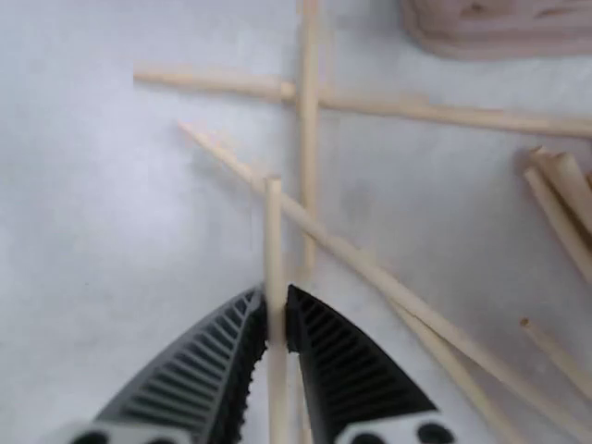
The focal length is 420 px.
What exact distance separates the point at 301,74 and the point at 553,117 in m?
0.085

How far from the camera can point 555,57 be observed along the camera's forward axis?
0.136 metres

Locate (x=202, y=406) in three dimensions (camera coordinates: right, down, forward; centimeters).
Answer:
(-1.9, 3.7, 8.4)

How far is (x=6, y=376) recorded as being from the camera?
0.558 ft

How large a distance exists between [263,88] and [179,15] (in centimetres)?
3.8

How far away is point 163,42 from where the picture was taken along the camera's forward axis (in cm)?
14.7

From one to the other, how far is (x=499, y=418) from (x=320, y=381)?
9.9cm

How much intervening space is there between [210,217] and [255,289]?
0.119 ft

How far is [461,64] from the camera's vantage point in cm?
13.9

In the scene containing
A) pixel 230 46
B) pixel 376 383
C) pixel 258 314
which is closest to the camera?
pixel 376 383

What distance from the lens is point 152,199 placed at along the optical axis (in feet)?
0.507

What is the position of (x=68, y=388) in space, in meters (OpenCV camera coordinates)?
(-0.092, 0.067, 0.168)

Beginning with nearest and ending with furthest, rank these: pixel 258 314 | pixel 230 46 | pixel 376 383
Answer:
pixel 376 383
pixel 258 314
pixel 230 46

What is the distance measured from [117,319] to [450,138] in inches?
5.49

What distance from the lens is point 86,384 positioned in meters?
0.167

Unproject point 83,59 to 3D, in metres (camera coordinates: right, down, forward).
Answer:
(-0.077, -0.059, 0.150)

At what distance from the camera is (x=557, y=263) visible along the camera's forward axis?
144mm

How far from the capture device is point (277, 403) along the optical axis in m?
0.140

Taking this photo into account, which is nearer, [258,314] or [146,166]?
[258,314]

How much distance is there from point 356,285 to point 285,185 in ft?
0.146

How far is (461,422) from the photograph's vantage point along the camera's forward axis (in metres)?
0.156

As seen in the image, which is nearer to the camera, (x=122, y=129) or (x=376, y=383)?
(x=376, y=383)
